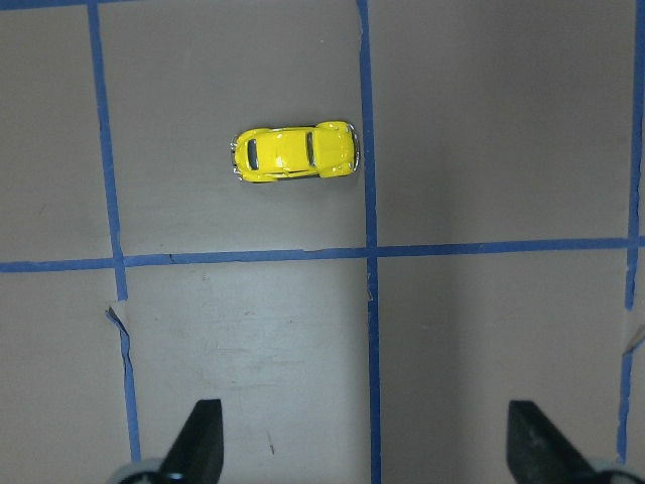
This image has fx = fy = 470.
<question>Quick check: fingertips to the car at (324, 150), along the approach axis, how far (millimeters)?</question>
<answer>260</answer>
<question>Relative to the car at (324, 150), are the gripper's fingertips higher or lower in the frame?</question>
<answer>lower</answer>
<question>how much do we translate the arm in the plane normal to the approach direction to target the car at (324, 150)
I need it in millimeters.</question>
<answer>14 to the left, 112 up</answer>
